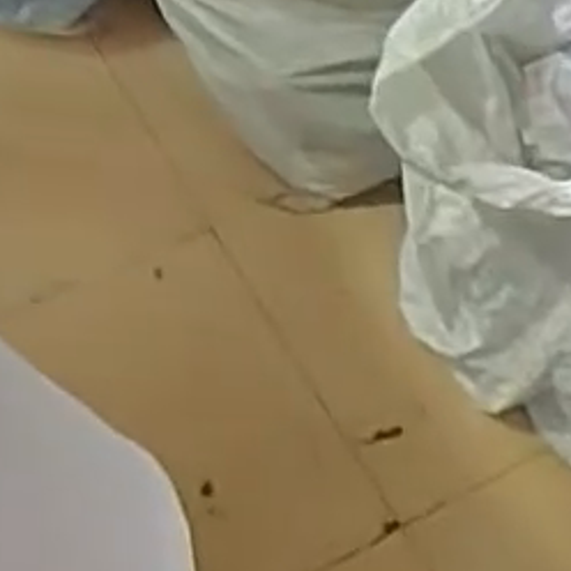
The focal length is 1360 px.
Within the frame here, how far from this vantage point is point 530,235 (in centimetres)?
164.6

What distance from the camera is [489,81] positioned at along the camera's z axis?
5.226ft

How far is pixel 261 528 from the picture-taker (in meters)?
1.634

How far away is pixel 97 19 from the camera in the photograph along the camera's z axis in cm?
194.1

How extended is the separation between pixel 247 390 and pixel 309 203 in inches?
11.32

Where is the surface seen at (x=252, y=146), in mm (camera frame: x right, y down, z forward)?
(-46, -191, 1855)

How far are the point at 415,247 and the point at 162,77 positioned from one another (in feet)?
1.502

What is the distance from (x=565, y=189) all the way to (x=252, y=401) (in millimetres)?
519

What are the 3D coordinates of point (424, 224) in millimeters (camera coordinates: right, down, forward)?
(175, -77, 1698)

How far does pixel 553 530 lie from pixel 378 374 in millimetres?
288

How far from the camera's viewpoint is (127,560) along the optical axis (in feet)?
1.145

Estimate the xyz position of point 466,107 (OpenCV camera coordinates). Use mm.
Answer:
(214, -211, 1595)

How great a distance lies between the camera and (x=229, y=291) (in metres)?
1.785

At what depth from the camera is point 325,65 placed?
1.718 m

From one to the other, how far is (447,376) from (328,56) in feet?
1.425

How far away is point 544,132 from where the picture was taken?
164.6 centimetres

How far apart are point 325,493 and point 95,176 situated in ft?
1.708

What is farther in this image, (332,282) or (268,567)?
(332,282)

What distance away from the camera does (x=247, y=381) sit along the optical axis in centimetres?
173.7
